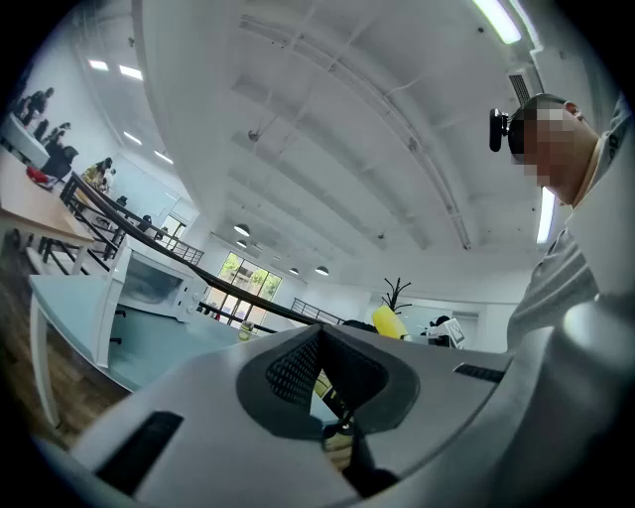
Nearer to camera: point column 378, row 173, or point column 362, row 201? -> Point column 378, row 173.
What's the depth of point column 249, row 332 in this frame (centimetres)? Roughly is fine. Write numbers in words. -> Sixty-eight centimetres.
Which is closer to where the photo was taken from, point column 395, row 231 or point column 350, row 182? -> Point column 350, row 182.
